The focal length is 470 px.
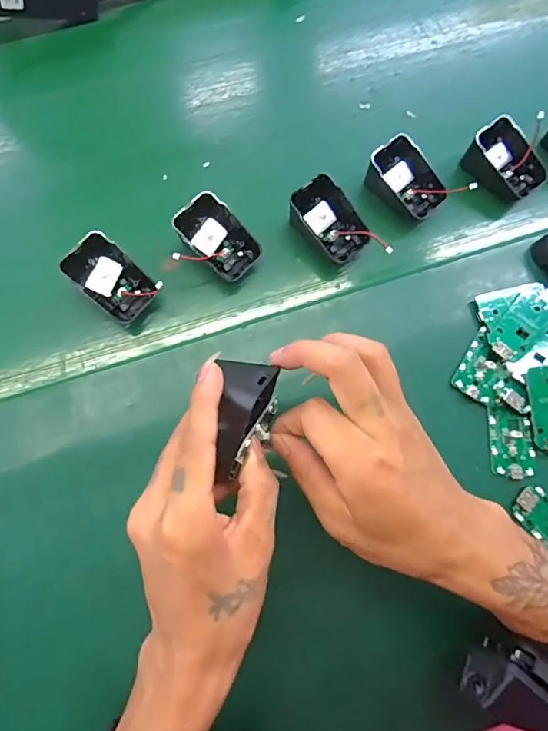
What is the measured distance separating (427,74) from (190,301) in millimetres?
338

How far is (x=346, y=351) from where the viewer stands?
0.25 metres

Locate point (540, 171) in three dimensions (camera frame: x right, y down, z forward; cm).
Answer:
(23.3, -17.2, 40.6)

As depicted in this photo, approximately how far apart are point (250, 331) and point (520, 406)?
20.7 cm

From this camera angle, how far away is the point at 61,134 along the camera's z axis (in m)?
0.47

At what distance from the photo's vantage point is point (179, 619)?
0.24m

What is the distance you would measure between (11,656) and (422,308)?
374 millimetres

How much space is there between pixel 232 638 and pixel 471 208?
38.1cm

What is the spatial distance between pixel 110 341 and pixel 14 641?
0.665 ft

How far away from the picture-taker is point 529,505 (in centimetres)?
35.9

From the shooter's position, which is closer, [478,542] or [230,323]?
[478,542]

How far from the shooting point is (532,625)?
27.4 centimetres

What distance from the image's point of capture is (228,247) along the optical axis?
0.37 metres

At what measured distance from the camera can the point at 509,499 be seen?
0.36 metres

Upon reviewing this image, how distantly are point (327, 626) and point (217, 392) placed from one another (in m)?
0.19

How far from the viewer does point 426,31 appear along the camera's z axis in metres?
0.47

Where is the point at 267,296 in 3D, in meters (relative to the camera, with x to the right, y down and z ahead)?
(-0.006, -0.059, 0.381)

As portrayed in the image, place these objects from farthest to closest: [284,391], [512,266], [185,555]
[512,266] > [284,391] > [185,555]

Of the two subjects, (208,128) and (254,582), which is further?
(208,128)

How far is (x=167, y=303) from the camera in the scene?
389 millimetres

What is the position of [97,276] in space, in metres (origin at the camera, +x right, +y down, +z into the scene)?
(-0.138, -0.071, 0.349)

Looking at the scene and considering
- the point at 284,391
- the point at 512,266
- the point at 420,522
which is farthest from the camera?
the point at 512,266

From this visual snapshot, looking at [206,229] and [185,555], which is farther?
[206,229]
